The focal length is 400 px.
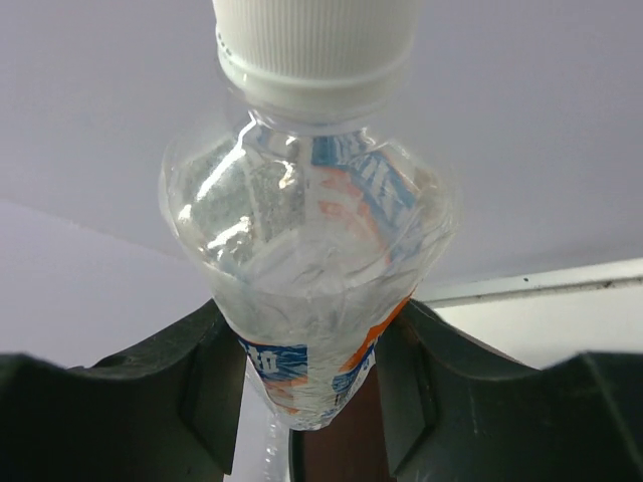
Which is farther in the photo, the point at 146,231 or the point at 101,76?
the point at 146,231

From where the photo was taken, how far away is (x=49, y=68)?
336 mm

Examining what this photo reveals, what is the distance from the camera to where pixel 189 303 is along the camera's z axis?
2.455 feet

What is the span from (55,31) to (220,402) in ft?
1.08

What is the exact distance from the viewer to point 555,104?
25.0cm

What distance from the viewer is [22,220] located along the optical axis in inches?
24.86

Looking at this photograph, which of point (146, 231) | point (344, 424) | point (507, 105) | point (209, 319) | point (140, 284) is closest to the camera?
point (209, 319)

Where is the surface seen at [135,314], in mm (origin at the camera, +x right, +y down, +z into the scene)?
(-324, 132, 692)

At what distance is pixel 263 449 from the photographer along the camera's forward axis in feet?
2.50

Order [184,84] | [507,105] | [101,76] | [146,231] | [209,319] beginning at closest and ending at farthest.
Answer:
[209,319] < [507,105] < [184,84] < [101,76] < [146,231]

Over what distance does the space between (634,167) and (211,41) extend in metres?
0.32

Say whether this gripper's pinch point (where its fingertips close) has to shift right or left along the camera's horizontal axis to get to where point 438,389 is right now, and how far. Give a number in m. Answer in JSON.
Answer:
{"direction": "right", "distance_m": 0.023}

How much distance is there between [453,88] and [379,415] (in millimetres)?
300

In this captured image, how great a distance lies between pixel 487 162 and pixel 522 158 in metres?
0.03

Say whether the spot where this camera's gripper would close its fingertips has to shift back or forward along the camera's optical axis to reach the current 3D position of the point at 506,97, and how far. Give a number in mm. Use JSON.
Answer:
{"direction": "forward", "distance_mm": 104}

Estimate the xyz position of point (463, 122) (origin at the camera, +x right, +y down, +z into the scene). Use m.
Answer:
(0.103, -0.084, 0.280)

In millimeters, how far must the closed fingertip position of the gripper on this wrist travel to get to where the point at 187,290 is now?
656

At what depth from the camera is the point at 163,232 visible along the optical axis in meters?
0.63

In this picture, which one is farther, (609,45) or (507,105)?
(507,105)

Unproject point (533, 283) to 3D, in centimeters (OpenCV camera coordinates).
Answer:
(26.4, 5.4, 48.3)

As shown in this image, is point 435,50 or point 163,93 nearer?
point 435,50

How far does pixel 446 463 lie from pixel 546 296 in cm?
46.4

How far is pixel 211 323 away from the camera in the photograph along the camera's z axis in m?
0.10

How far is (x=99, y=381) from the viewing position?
0.146ft

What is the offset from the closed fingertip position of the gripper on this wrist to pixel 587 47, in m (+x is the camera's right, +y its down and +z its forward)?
(0.148, -0.123, 0.062)

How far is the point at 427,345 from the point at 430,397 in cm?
1.4

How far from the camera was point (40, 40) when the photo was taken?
0.31m
